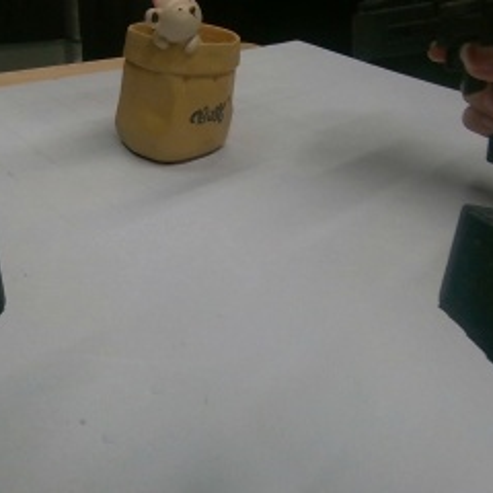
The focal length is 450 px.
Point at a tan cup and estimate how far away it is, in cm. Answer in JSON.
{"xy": [173, 118], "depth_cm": 28.8}
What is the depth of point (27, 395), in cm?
15.5
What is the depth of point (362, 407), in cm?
16.6
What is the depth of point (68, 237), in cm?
23.0
